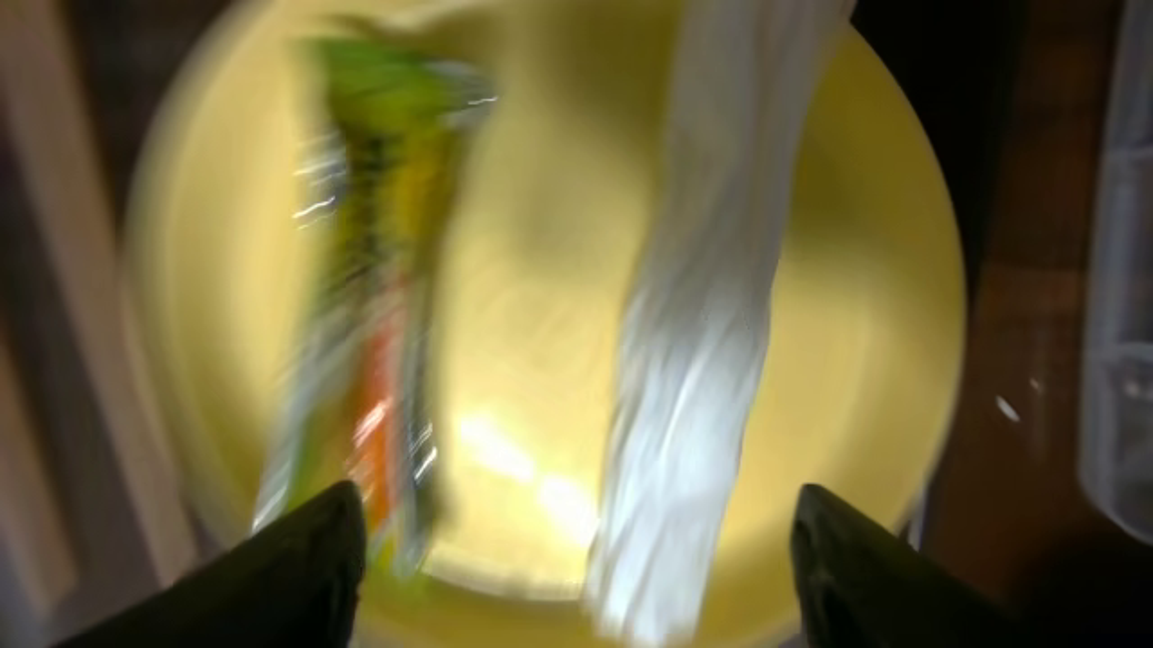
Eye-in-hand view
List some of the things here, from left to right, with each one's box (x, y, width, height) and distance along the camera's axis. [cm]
1. yellow plate: [133, 0, 831, 646], 14.4 cm
2. colorful plastic wrapper: [254, 38, 236, 542], 14.7 cm
3. clear plastic container: [1079, 0, 74, 544], 14.5 cm

